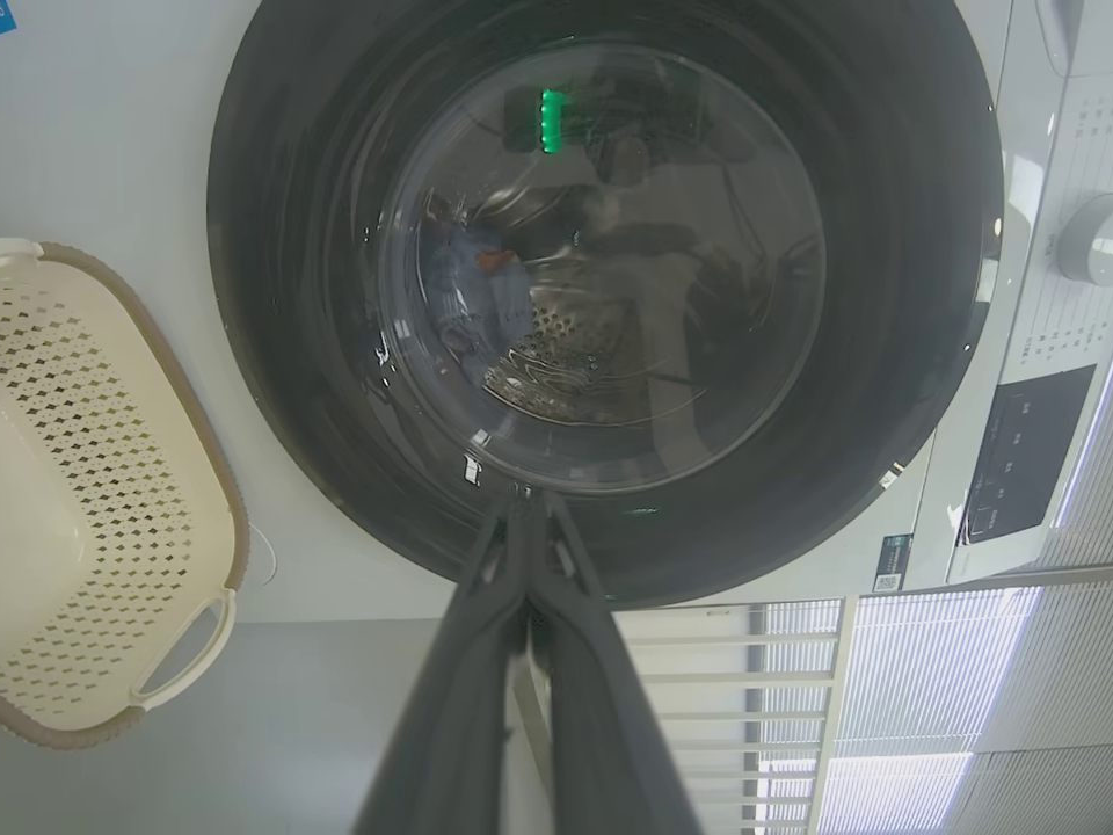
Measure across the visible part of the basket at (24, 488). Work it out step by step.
Actual size ≈ 28.1 cm
Edges: (24, 241), (24, 737)
Size in the image = 737 − 241 = 496 px
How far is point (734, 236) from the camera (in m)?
0.35
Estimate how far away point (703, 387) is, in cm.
39.3
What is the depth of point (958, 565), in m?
0.45
